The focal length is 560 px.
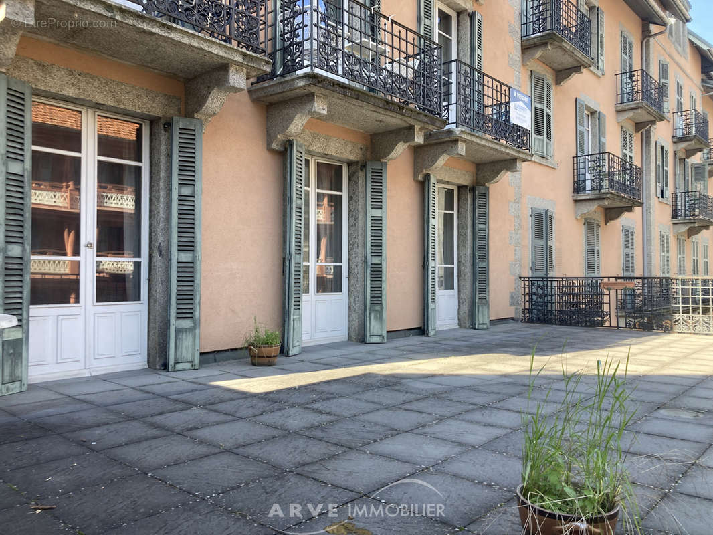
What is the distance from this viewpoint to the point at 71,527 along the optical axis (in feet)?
7.94

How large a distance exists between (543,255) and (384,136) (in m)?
6.11

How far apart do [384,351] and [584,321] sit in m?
5.83

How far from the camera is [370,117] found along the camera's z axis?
7.81 metres

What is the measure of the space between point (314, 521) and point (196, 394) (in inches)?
110

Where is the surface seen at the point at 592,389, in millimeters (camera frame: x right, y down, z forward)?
(2287, 1184, 5422)

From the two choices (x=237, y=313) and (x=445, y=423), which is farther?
(x=237, y=313)

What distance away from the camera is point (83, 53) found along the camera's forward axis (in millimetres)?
5445

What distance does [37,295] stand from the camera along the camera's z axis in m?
5.38

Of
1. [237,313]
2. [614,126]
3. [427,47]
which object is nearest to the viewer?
[237,313]

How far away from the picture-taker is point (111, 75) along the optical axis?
5664 mm

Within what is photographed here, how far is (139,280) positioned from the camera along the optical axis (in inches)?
244

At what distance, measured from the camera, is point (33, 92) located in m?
5.26

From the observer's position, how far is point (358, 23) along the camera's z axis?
821 cm

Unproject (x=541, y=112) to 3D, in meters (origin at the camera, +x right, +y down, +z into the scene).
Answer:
(4.31, -3.61, 13.02)

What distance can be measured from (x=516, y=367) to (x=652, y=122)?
14.9 metres

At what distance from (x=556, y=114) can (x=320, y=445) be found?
12196 mm

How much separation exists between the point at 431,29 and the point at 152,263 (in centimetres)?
643

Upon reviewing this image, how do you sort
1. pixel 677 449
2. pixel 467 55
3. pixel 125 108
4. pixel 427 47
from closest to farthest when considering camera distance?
pixel 677 449
pixel 125 108
pixel 427 47
pixel 467 55

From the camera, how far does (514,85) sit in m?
12.0

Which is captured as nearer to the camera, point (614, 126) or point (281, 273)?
point (281, 273)

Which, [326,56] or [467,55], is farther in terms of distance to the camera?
[467,55]

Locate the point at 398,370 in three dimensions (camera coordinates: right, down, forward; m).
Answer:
(0.48, 1.17, 6.36)
